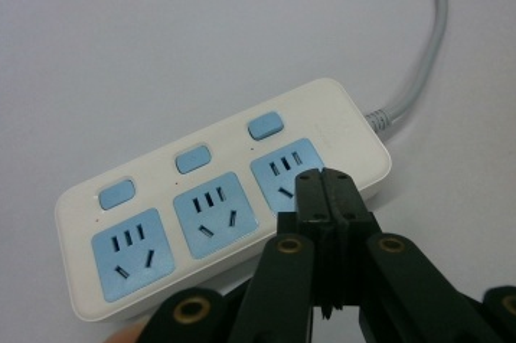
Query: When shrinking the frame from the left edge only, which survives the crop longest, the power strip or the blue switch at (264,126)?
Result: The blue switch
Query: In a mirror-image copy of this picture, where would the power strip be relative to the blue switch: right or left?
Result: Right
